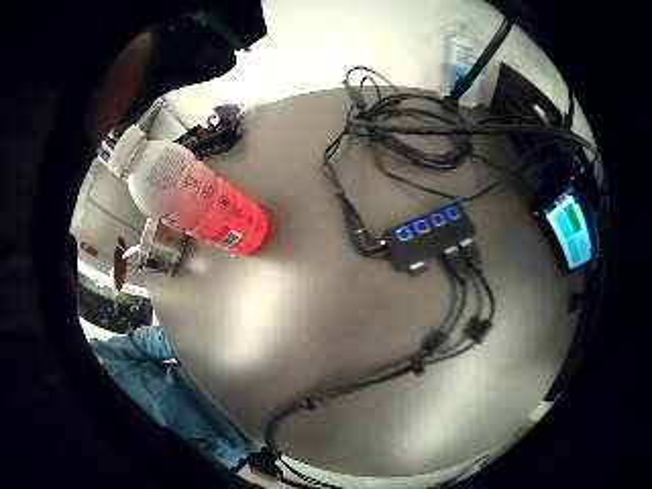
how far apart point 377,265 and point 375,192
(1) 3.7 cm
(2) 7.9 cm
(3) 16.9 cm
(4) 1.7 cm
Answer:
2
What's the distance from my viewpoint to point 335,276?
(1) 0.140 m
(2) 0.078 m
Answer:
1
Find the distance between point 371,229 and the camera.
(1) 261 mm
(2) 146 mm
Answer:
2
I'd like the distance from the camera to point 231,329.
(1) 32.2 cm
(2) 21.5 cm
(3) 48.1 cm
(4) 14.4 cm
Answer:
4
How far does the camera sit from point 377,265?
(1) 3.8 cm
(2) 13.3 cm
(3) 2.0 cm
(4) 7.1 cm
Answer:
2
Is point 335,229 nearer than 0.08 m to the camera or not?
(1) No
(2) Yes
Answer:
1
